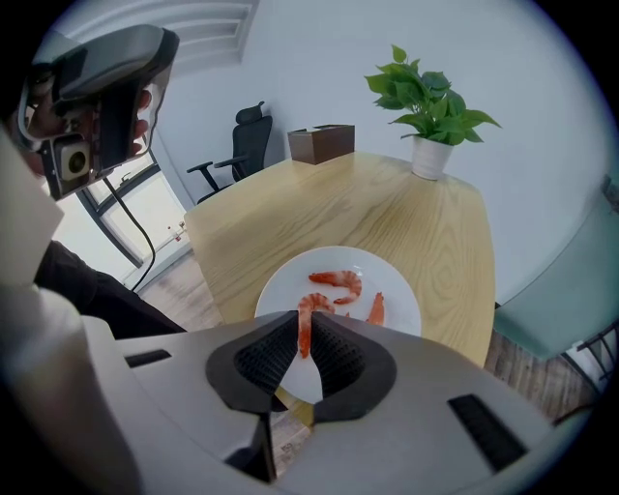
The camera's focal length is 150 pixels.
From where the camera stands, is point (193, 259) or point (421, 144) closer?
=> point (421, 144)
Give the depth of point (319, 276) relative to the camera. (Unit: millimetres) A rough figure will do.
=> 156 millimeters
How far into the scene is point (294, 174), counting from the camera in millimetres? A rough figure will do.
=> 381 millimeters
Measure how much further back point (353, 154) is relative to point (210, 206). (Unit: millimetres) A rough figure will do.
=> 129 millimeters
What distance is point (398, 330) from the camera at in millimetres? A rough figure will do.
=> 108 millimeters
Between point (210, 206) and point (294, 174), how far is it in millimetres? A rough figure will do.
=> 242 millimeters
